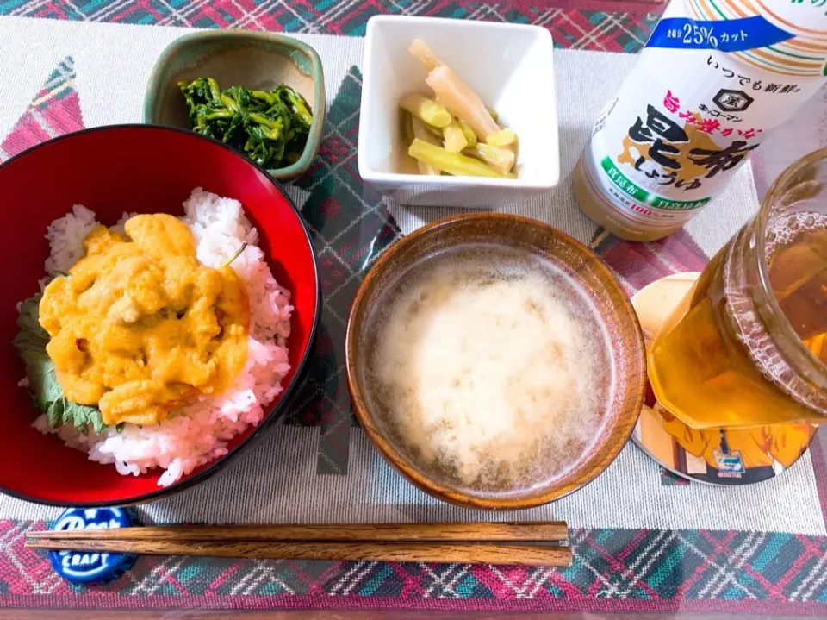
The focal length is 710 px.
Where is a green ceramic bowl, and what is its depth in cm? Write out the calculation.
Position in the image: (242, 72)
Opposite edges: (152, 68), (323, 89)
Size in pixels = √((323 - 152)² + (89 - 68)²) = 172 px
Real size ≈ 7.9 cm
Distance = focal length × real size / size in pixels = 710 × 7.9 / 172 = 32.6 cm
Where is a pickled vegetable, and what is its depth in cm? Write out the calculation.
Position in the image: (452, 161)
Opposite edges: (408, 148), (513, 178)
Size in pixels = √((513 - 408)² + (178 - 148)²) = 109 px
Real size ≈ 4.9 cm
Distance = focal length × real size / size in pixels = 710 × 4.9 / 109 = 31.9 cm
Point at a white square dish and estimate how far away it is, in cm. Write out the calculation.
Position in the image: (486, 72)
Opposite edges: (362, 97), (556, 114)
Size in pixels = √((556 - 362)² + (114 - 97)²) = 195 px
Real size ≈ 8.7 cm
Distance = focal length × real size / size in pixels = 710 × 8.7 / 195 = 31.7 cm
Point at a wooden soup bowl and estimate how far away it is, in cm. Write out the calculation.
Position in the image: (601, 309)
Opposite edges: (371, 270), (635, 422)
Size in pixels = √((635 - 371)² + (422 - 270)²) = 305 px
Real size ≈ 11.5 cm
Distance = focal length × real size / size in pixels = 710 × 11.5 / 305 = 26.8 cm
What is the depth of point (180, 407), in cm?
27.0
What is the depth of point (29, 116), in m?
0.34
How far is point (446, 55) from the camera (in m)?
0.33
